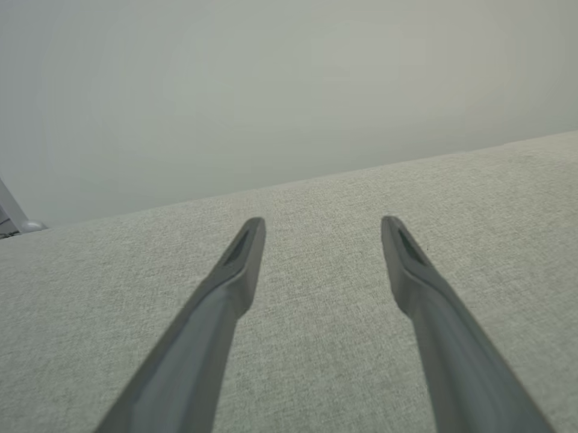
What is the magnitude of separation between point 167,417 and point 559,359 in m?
0.163

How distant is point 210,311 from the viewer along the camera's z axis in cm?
7.0

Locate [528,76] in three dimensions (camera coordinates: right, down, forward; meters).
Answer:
(0.446, -0.262, 0.493)

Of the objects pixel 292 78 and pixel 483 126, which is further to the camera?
pixel 483 126

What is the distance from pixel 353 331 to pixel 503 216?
0.156 metres

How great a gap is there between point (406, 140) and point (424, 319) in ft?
1.737

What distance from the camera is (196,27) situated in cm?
39.6

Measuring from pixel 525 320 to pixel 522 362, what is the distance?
0.083ft

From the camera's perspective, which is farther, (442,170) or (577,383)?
(442,170)

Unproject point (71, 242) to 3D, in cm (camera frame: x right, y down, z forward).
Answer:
(-18.5, 2.2, 25.9)

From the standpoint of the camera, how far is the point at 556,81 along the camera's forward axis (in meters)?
0.507

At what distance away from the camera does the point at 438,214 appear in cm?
22.2

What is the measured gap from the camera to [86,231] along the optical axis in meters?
0.275

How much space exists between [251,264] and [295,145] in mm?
447

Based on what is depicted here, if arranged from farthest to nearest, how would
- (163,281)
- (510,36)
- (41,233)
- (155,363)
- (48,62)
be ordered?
(510,36) > (48,62) > (41,233) > (163,281) > (155,363)

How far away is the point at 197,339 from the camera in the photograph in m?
0.065

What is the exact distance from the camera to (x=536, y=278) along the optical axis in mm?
160

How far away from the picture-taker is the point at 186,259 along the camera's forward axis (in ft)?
0.704

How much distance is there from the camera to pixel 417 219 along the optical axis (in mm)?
220

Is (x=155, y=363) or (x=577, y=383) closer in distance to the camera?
(x=155, y=363)

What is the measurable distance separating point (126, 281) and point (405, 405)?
180 mm

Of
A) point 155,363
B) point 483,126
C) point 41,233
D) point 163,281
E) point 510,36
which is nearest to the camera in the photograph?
point 155,363

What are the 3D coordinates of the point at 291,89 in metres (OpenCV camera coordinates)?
(0.005, -0.201, 0.456)
